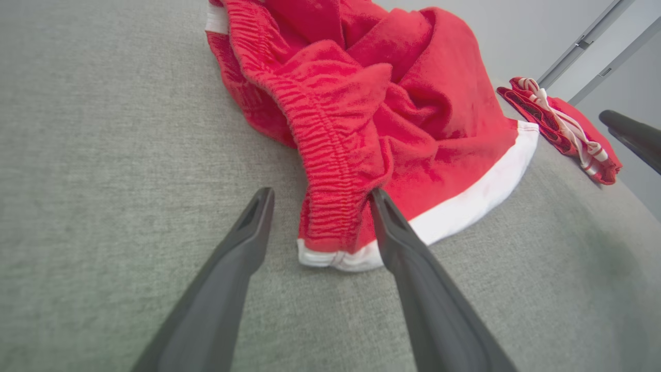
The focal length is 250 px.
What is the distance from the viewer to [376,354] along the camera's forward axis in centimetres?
10.6

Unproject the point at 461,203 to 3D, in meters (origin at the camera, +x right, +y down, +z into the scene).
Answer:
(0.088, 0.017, 0.169)

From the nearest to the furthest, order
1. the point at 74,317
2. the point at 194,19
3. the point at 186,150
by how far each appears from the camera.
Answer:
the point at 74,317 → the point at 186,150 → the point at 194,19

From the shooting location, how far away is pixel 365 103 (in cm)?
11.5

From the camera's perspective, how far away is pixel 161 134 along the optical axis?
0.13 m

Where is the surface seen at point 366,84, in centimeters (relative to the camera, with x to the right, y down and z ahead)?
(1.7, -4.4, 11.7)

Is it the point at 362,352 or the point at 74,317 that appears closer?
the point at 74,317

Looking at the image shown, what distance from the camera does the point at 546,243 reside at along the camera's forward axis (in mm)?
192

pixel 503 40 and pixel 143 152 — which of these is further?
pixel 503 40

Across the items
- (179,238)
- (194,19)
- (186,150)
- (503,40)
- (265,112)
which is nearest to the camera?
(179,238)

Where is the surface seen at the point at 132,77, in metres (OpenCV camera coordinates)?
(-0.116, -0.060, 0.145)

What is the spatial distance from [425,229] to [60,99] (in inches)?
8.06

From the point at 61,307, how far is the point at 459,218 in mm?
192

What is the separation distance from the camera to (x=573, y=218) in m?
0.23

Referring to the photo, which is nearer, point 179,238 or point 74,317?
point 74,317

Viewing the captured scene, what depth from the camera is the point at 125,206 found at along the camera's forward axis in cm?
10.2

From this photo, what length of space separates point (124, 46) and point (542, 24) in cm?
113.4

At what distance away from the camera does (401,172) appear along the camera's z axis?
0.14 m

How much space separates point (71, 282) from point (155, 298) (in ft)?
0.09

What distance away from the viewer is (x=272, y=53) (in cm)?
13.7

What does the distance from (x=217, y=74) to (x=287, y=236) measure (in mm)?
126

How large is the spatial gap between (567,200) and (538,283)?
14.3 centimetres

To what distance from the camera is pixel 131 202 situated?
10.3cm
